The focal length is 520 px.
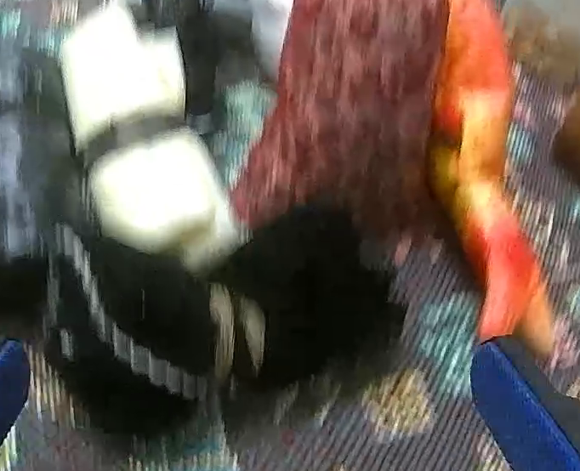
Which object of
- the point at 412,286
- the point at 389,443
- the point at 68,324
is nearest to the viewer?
the point at 68,324

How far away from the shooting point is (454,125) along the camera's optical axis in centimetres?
18.8

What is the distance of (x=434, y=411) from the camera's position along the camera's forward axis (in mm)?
172

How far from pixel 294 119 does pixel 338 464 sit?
11.5cm

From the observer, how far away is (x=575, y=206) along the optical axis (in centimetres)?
25.9

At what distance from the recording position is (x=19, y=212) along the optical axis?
0.450 feet

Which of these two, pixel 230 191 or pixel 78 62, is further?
pixel 230 191

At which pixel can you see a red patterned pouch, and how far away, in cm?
[359,54], 16.6 cm

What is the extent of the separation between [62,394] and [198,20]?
152 mm

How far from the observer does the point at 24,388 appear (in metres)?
0.103

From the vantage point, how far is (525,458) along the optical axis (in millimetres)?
88

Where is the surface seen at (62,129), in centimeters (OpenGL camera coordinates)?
(-7.9, 3.6, -16.8)

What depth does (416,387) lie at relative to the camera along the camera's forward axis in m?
0.175

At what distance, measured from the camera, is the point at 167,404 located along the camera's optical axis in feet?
0.423

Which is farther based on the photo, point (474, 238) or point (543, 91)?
point (543, 91)

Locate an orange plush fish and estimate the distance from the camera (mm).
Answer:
(483, 132), 189 mm

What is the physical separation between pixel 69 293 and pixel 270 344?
0.177 ft

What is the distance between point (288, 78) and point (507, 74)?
0.318ft

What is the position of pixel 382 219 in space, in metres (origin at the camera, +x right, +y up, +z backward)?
(0.037, 0.006, -0.206)
